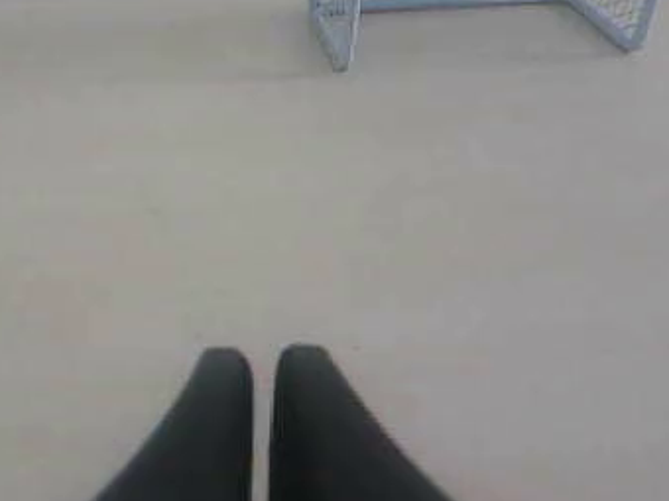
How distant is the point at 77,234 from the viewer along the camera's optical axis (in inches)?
17.64

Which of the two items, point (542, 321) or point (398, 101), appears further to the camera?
point (398, 101)

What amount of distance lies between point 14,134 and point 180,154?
0.093 metres

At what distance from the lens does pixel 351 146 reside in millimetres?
523

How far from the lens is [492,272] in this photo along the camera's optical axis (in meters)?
0.443

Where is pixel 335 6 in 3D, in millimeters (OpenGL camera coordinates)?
(1, 158, -623)

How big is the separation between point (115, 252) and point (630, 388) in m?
0.227

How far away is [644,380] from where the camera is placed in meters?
0.394

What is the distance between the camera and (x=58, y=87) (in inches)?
22.10

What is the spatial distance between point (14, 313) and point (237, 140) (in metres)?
0.168

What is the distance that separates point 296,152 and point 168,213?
8.6 centimetres

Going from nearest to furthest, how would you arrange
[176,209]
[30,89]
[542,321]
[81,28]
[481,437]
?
1. [481,437]
2. [542,321]
3. [176,209]
4. [30,89]
5. [81,28]

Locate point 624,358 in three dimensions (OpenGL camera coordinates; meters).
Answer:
(0.116, -0.043, -0.403)

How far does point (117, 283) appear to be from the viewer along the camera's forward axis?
1.386 ft

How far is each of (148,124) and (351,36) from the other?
0.456 feet

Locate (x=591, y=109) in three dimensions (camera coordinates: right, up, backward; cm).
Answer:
(14.9, 8.3, -57.5)

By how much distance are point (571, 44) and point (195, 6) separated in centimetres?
25.5

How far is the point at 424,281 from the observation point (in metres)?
0.434

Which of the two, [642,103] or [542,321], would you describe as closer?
[542,321]

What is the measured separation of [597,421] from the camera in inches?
14.73

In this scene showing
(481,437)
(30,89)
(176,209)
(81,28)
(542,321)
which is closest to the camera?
(481,437)

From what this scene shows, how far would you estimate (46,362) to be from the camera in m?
0.381
